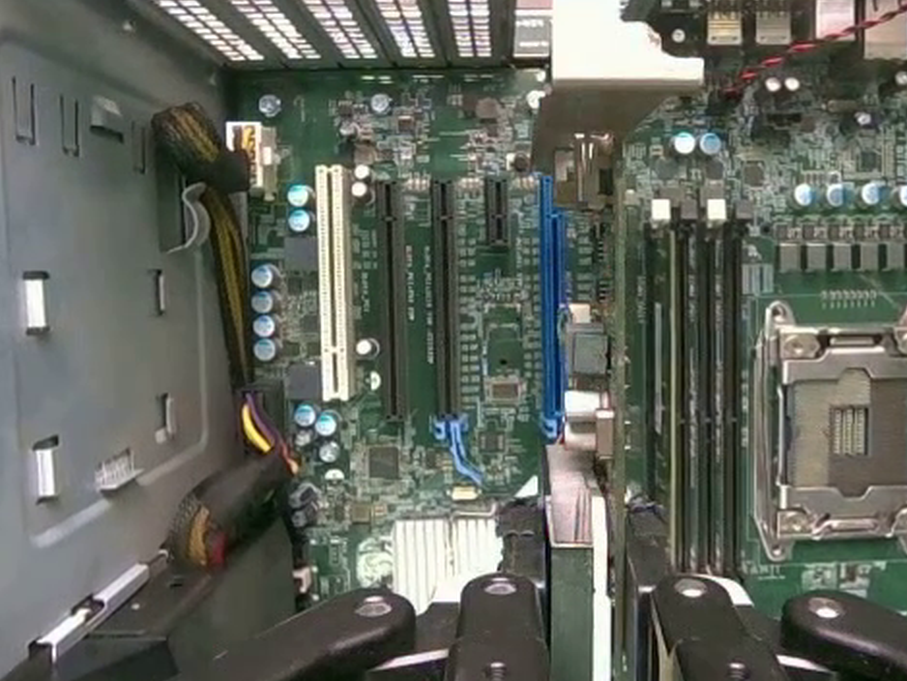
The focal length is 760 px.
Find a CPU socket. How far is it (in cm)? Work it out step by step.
Pixel: (849, 465)
Opposite edges: (845, 325), (851, 538)
Size in the image = √((851 − 845)² + (538 − 325)²) = 213 px
Physical size ≈ 8.4 cm
Depth = focal length × physical size / size in the image = 760 × 8.4 / 213 = 30.0 cm
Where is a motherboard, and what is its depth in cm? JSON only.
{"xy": [789, 250], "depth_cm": 29.1}
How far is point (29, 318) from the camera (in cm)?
16.9
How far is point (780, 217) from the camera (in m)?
0.294
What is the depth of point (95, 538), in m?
0.192
